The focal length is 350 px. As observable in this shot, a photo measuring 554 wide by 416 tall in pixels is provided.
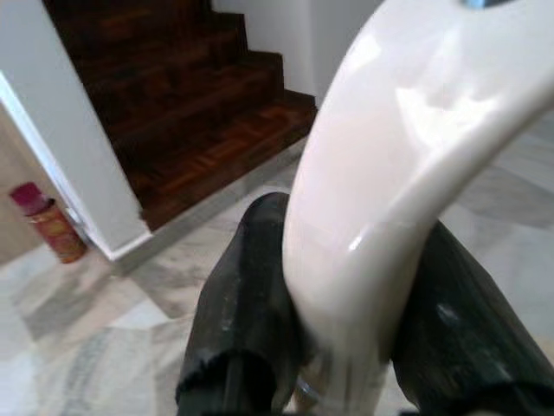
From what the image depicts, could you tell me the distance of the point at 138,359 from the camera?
2.992 feet

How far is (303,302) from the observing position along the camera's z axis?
0.059 metres

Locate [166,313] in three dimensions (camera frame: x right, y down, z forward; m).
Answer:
(-0.316, 0.317, 1.010)

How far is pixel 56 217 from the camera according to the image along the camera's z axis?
1.149 m

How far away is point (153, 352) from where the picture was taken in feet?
3.021

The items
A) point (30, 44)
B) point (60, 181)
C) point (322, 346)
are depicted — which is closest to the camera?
point (322, 346)

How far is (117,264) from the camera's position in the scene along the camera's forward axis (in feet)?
3.655

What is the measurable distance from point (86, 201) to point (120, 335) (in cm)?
38.7

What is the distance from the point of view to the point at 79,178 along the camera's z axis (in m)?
0.951

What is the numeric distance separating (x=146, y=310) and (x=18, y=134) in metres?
0.733

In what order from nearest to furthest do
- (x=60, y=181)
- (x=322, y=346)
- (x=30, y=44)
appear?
(x=322, y=346) < (x=30, y=44) < (x=60, y=181)

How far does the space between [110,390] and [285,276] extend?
1.002 meters

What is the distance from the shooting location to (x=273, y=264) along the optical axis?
0.063 m

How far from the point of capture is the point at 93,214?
3.323 feet

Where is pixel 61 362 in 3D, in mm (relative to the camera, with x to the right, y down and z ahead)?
(-576, 426, 936)

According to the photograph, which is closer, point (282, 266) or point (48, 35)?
point (282, 266)

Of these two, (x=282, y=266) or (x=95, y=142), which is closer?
(x=282, y=266)

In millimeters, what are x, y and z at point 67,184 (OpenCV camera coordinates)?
(-563, -52, 945)

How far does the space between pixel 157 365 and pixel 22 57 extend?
2.646ft

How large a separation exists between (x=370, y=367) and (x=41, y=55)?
102.9 cm

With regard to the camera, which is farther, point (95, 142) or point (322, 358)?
point (95, 142)

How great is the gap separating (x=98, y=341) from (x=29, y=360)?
186mm

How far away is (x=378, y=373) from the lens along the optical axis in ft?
0.225
